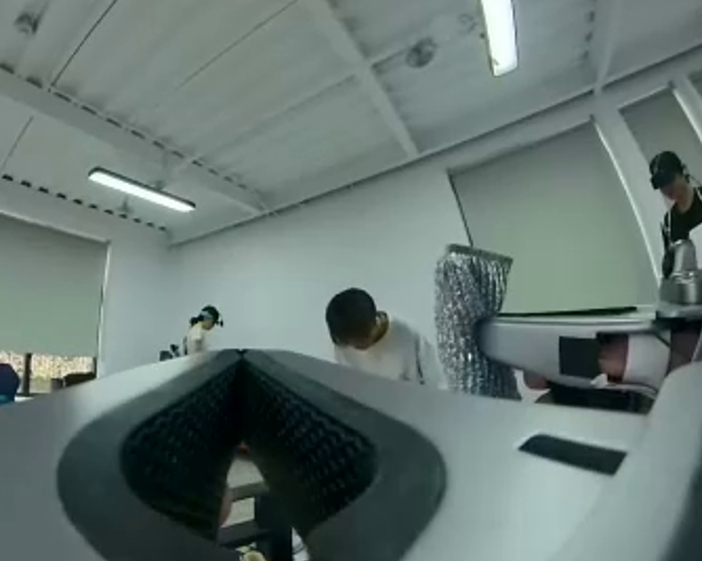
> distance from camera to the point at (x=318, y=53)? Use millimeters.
Roughly 1741 mm.
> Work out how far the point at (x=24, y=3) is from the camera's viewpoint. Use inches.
Roughly 25 in.
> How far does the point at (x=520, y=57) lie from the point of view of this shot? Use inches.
Roughly 85 in.
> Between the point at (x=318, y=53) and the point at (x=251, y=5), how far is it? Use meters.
Roughly 0.58 m.
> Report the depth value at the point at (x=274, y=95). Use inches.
Roughly 80 in.
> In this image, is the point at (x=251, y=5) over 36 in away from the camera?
Yes.
